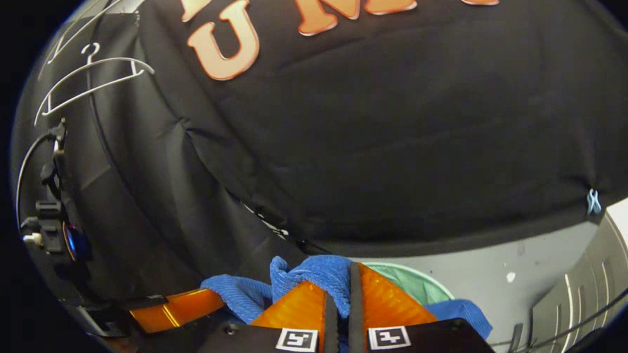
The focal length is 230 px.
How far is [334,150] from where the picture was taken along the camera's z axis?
744 millimetres

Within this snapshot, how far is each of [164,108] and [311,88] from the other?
0.624 m

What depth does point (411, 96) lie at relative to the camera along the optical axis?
1.866 feet

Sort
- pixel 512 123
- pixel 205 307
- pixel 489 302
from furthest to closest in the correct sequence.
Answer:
pixel 489 302
pixel 512 123
pixel 205 307

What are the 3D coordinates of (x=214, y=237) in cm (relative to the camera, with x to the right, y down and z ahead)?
(-41.8, 28.5, 84.4)

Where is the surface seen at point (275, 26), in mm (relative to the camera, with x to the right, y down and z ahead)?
(-134, -516, 537)

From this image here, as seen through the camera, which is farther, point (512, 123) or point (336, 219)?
point (336, 219)

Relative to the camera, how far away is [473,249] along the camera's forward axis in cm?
91.9

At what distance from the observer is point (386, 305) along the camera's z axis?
0.299 feet

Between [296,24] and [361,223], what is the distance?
0.881 meters

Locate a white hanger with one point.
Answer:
[91, 79]

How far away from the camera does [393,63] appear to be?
0.527 meters

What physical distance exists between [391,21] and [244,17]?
46.3 centimetres

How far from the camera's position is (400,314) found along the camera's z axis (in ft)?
0.266

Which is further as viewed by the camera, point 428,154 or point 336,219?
point 336,219

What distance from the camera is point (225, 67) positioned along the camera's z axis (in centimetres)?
65.6

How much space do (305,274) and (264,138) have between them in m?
0.719

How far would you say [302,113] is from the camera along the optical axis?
2.268 ft
